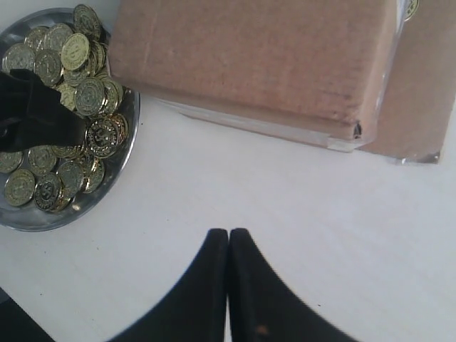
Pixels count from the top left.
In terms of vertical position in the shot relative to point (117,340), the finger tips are further up.
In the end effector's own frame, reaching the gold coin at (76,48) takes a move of 5.2 in left, 2.1 in up and 9.2 in forward.
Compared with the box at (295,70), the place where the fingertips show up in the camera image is lower.
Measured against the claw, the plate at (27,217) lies left.
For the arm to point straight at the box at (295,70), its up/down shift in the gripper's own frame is 2.1 in up.
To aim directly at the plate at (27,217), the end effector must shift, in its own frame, down.
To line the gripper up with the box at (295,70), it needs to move 1.2 in right.
